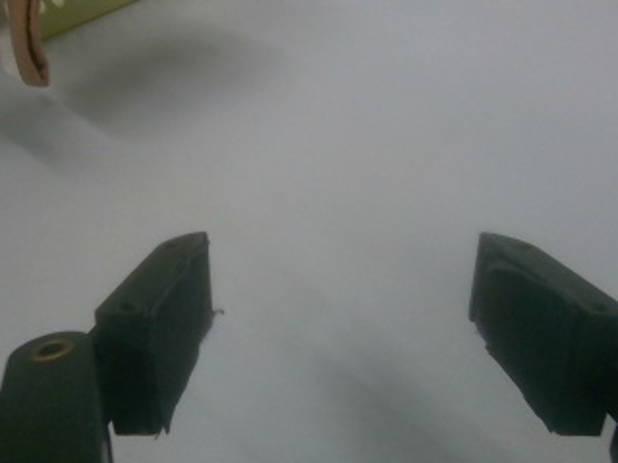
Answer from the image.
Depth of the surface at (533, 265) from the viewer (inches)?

Its depth is about 3.1 inches.

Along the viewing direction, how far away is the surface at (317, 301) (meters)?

I'd estimate 0.157 meters.

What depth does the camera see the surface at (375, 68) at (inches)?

I'd say 10.3 inches.

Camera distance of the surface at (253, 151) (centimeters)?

Roughly 21.6 centimeters.

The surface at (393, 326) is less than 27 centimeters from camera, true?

yes

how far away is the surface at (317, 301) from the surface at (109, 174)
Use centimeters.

My estimate is 13.0 centimeters.

